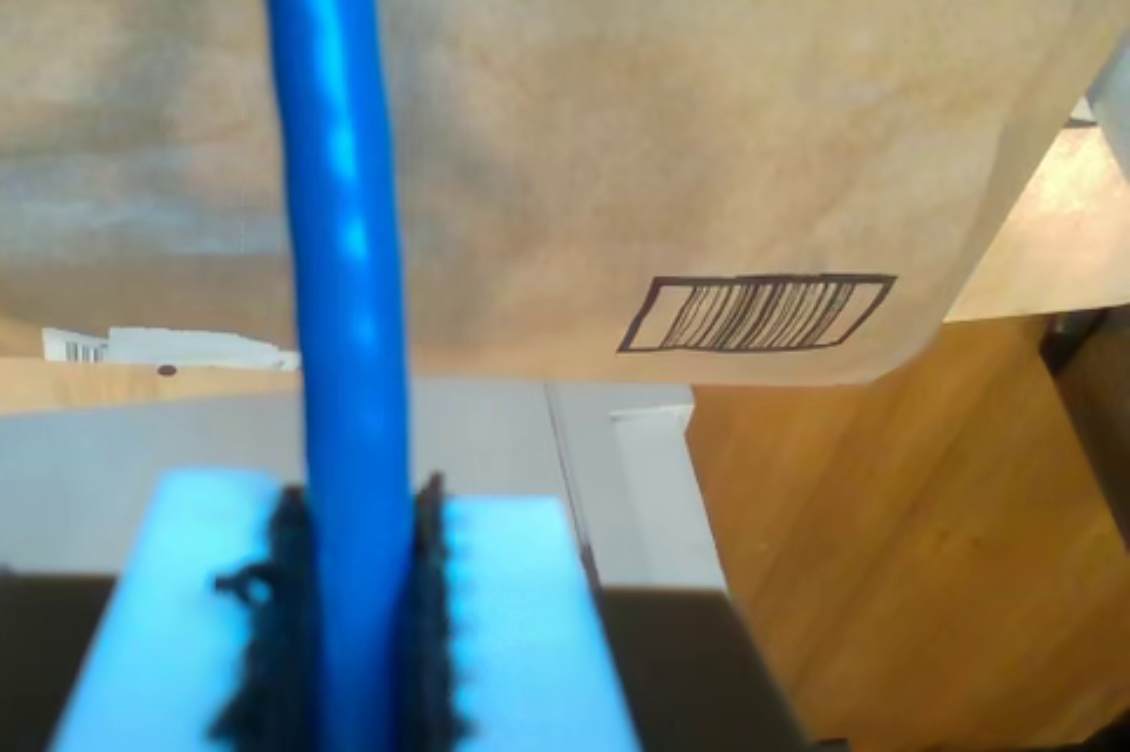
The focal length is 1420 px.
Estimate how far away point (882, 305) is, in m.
0.415
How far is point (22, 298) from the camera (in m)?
0.377
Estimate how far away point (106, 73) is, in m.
0.342
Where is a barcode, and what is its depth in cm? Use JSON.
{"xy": [758, 310], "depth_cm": 41.2}
